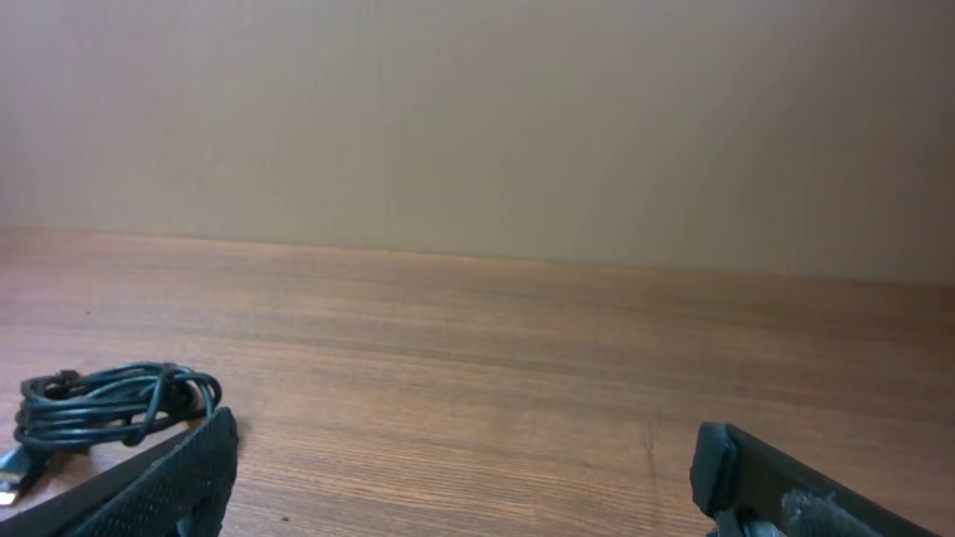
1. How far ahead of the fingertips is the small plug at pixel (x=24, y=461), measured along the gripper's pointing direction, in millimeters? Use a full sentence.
Ignoring sideways offset, the small plug at pixel (x=24, y=461) is ahead of the fingertips along the approach axis by 156 mm.
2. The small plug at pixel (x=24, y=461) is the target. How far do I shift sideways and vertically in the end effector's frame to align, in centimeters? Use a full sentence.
Aligning the claw with the small plug at pixel (x=24, y=461) in the end effector's frame takes 29.1 cm to the left and 17.2 cm down.
